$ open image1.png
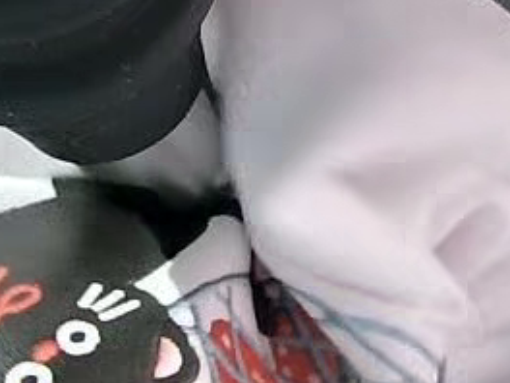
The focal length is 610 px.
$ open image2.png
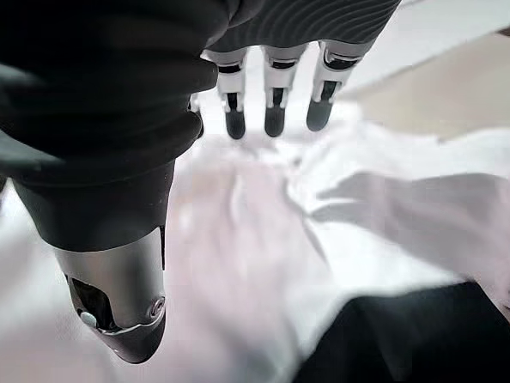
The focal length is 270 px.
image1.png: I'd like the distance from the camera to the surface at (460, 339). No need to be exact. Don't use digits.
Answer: eleven centimetres
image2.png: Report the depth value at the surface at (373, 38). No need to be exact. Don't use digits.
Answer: ten centimetres
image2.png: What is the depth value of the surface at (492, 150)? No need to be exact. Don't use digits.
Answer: twenty-one centimetres
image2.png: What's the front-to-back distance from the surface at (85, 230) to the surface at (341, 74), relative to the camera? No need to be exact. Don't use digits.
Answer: seven centimetres
